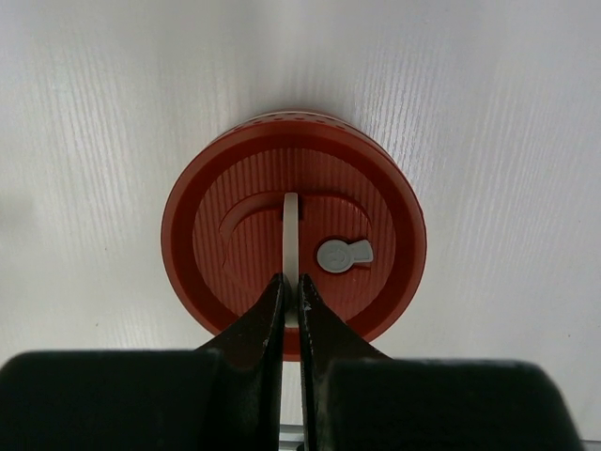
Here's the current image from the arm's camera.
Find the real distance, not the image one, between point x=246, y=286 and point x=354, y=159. Approx. 2.9 in.
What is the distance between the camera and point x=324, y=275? Approx. 6.5 in.
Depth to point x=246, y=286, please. Approx. 6.5 in.
